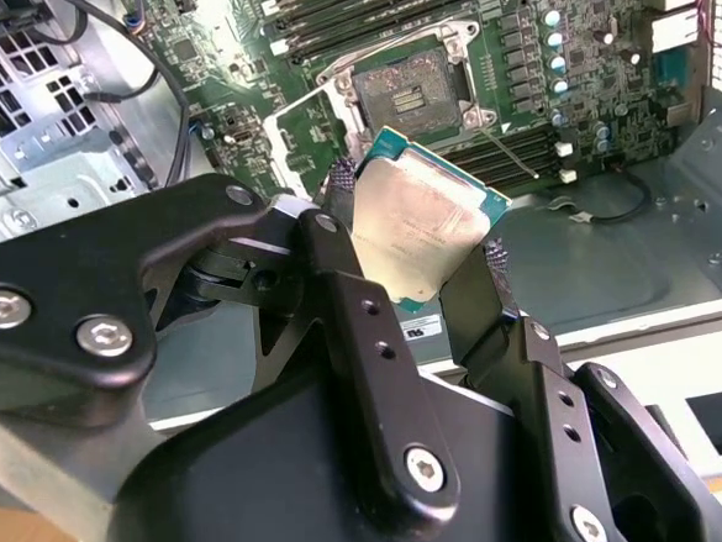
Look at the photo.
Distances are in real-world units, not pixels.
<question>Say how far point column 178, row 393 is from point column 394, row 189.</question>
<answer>The distance is about 217mm.</answer>
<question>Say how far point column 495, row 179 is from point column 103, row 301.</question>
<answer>The distance is about 307mm.</answer>
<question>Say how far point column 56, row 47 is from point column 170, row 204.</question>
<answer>The distance is about 303mm.</answer>
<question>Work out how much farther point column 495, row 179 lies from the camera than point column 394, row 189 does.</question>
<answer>By about 199mm.</answer>
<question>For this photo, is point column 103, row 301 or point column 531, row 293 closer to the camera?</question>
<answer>Point column 103, row 301 is nearer.</answer>
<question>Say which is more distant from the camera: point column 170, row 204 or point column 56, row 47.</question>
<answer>I think point column 56, row 47.</answer>
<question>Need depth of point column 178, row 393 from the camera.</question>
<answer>Close to 293mm.</answer>
